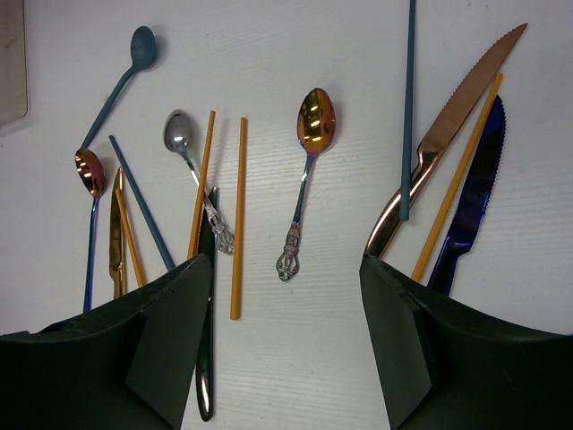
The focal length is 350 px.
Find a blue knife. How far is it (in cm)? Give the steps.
Location: (476, 192)
Edges: (462, 192), (487, 201)
Span in the image = sqrt((487 - 462)^2 + (201 - 192)^2) = 27 px
Real span: about 1.8 cm
Distance = focal length * real span / span in the image = 350 * 1.8 / 27 = 23.3 cm
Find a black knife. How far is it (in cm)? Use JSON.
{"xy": [203, 365], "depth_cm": 32.4}
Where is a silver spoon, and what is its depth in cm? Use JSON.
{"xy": [177, 132], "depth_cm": 34.7}
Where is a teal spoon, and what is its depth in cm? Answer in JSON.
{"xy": [144, 53], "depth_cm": 36.8}
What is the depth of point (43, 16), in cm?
45.7
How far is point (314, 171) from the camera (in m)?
0.305
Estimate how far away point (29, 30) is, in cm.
46.5
